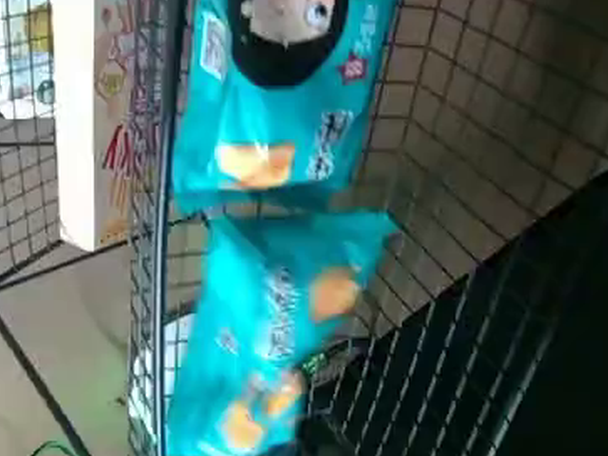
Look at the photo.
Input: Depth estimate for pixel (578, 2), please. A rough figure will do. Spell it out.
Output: seventy centimetres
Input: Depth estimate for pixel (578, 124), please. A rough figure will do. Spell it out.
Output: eighty-one centimetres
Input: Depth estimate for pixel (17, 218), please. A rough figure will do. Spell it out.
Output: fifty-six centimetres
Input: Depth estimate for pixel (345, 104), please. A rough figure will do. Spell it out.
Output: seventeen centimetres
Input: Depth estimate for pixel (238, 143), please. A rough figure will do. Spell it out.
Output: seventeen centimetres
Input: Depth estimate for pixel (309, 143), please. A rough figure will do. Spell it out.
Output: seventeen centimetres
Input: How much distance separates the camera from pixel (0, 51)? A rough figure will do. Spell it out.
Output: forty-three centimetres
